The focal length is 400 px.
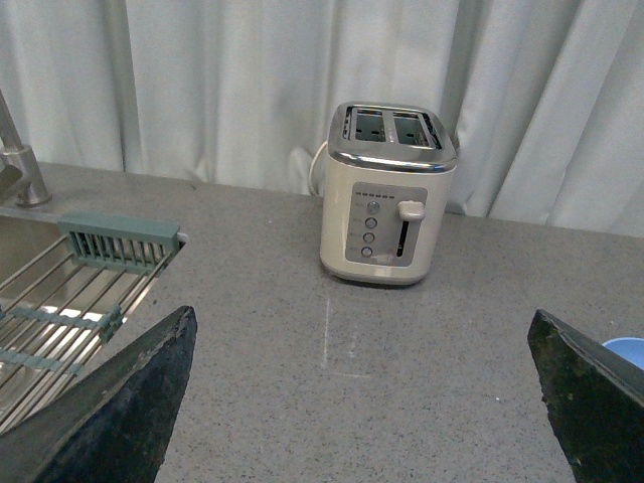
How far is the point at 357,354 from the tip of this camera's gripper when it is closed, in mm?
358

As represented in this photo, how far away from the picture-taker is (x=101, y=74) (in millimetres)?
702

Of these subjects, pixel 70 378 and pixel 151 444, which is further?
pixel 70 378

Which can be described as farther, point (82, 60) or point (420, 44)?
point (82, 60)

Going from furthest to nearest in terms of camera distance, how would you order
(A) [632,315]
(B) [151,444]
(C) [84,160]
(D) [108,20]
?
1. (C) [84,160]
2. (D) [108,20]
3. (A) [632,315]
4. (B) [151,444]

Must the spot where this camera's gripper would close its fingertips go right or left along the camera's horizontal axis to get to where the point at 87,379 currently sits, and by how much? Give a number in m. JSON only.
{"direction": "left", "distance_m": 0.052}

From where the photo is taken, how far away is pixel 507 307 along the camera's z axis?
0.527 metres

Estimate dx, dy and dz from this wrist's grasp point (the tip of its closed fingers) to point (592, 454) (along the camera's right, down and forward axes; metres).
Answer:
(0.043, 0.023, -0.023)

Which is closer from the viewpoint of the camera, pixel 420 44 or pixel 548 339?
pixel 548 339

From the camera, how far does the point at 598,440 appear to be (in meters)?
0.077

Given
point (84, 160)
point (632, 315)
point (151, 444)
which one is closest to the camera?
point (151, 444)

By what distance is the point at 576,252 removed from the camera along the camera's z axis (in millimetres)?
647

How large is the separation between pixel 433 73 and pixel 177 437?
58.0cm

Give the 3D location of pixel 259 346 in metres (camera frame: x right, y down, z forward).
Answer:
(-0.069, 0.110, 0.445)

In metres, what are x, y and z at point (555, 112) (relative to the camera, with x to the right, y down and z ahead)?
(0.349, -0.201, 0.593)

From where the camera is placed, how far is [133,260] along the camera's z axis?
2.130ft

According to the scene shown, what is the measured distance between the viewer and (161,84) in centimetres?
68.1

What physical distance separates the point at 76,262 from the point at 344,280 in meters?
0.441

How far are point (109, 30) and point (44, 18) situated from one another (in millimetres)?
93

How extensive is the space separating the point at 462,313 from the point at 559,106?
34.8 centimetres

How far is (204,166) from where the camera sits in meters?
0.778

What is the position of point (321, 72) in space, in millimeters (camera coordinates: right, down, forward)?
(0, -287, 660)

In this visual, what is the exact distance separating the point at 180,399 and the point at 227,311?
0.408 m

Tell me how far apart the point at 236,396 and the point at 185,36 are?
56.1 cm

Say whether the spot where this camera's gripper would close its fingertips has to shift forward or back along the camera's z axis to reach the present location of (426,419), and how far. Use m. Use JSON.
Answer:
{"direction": "forward", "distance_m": 0.282}

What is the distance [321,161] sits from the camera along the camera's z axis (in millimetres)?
729

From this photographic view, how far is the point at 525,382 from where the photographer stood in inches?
16.77
